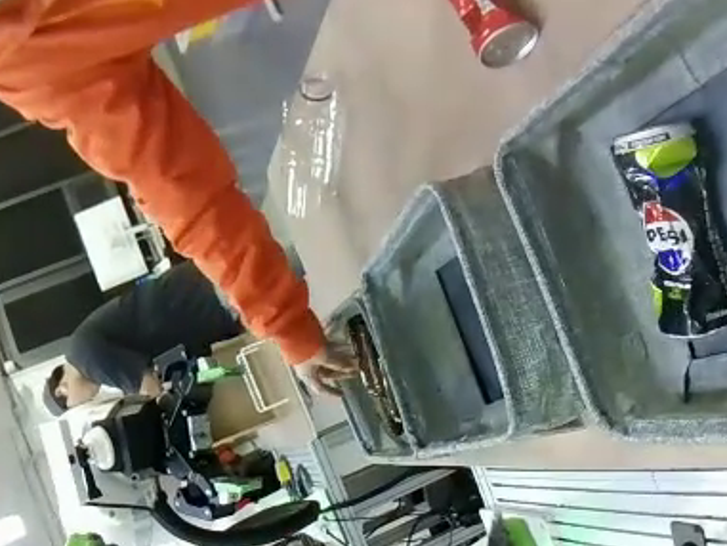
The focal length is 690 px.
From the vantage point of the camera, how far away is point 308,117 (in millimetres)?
999

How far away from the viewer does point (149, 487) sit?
0.579m

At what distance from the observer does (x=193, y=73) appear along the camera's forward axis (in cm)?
471.9

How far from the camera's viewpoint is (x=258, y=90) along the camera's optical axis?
12.032ft

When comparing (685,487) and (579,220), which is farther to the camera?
(685,487)

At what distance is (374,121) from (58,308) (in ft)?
16.300

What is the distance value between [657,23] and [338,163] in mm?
674

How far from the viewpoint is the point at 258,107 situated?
3.777m

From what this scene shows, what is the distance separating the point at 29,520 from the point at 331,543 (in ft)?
10.644

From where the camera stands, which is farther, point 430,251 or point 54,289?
point 54,289

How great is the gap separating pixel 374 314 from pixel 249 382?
1695 mm

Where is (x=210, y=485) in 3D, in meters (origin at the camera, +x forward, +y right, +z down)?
(0.584, -0.135, 0.189)

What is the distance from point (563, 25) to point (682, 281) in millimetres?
207

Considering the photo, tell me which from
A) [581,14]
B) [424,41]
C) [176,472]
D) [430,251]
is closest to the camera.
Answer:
[581,14]

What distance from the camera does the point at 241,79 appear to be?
384.6 centimetres

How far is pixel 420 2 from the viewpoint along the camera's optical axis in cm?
63.6

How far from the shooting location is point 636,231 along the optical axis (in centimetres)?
47.4

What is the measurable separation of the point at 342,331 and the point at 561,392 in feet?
1.943

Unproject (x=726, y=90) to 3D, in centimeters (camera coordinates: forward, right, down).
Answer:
(36.3, 21.6, -11.2)

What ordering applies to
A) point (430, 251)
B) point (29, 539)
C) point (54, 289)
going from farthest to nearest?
point (54, 289) > point (29, 539) > point (430, 251)

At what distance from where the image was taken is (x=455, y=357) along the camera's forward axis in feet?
2.558

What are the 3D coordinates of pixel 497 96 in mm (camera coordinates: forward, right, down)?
(588, 118, -155)
